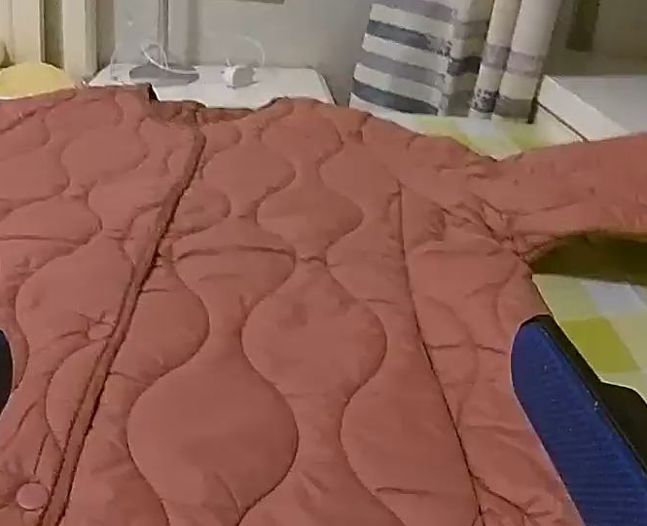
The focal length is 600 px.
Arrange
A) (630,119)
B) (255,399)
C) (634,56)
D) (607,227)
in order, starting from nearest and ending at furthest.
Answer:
(255,399), (607,227), (630,119), (634,56)

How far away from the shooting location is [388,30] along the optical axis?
1133 millimetres

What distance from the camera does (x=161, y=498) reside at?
0.196 metres

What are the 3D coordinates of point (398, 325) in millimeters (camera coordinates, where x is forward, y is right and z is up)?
(318, 40, -34)

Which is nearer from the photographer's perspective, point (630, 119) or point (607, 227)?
point (607, 227)

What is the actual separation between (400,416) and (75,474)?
13.5cm

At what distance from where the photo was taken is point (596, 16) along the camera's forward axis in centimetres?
97.8

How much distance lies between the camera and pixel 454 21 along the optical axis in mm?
1023

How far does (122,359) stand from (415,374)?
137mm

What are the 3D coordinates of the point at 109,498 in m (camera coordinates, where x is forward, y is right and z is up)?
(0.192, -0.072, -0.085)

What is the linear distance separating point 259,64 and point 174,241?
1.120 meters

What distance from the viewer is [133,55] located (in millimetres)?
1356

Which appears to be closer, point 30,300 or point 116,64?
point 30,300

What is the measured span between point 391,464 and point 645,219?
0.288 metres

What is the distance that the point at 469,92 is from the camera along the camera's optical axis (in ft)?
3.281

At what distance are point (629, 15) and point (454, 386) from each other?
101.7 cm

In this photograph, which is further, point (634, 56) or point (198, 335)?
point (634, 56)

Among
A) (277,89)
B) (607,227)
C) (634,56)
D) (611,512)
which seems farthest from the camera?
(277,89)

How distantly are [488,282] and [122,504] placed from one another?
250 mm

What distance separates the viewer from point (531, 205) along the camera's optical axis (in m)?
0.442

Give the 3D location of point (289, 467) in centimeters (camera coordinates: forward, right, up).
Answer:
(22.1, -1.2, -7.8)

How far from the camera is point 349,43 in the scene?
142.3 centimetres

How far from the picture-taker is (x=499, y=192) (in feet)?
1.519
